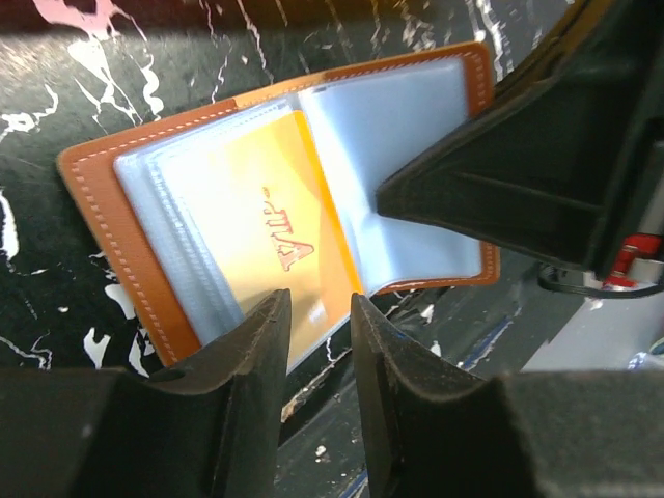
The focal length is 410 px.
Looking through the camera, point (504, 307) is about 0.29 m away.
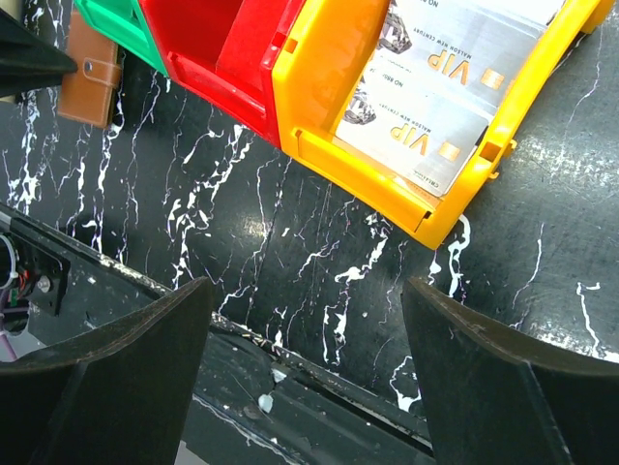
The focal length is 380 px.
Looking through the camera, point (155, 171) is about 0.36 m away.
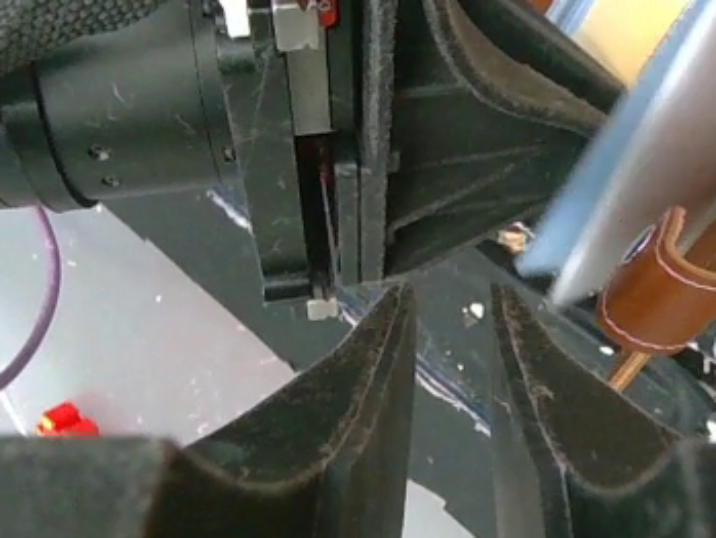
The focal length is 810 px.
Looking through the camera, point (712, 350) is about 0.24 m away.
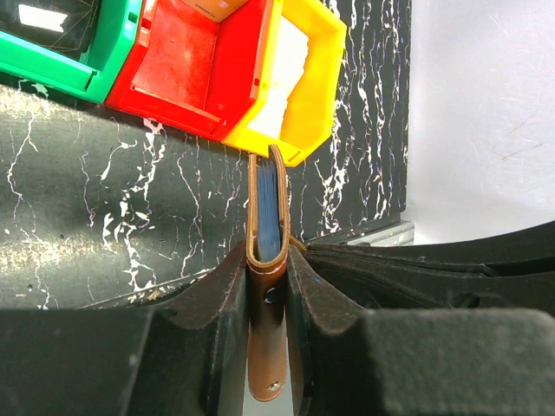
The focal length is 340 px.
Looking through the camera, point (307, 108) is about 0.43 m away.
